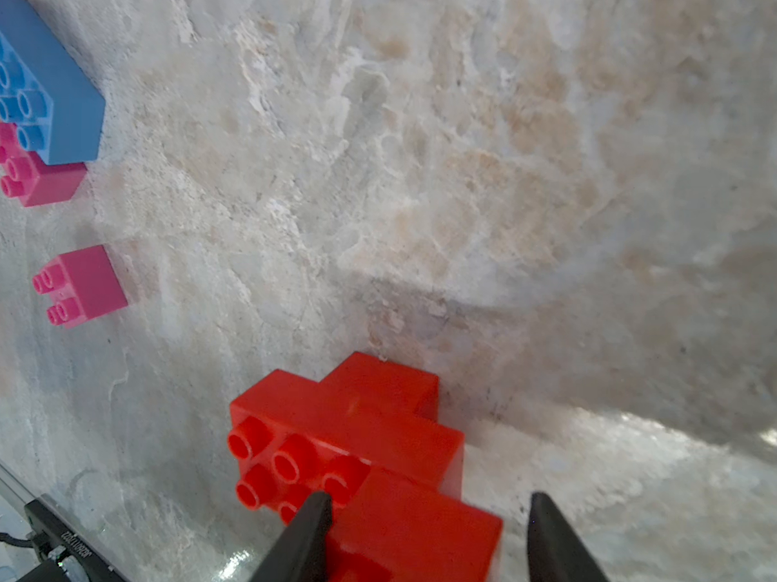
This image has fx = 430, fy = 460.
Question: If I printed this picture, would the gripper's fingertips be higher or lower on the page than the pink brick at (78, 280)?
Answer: lower

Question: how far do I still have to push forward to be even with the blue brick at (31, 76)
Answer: 4.6 inches

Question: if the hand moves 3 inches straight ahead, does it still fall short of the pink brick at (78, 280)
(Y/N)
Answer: Y

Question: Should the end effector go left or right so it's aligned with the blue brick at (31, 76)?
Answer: left

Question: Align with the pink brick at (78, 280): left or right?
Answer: left

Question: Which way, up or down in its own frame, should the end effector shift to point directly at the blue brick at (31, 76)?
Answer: up

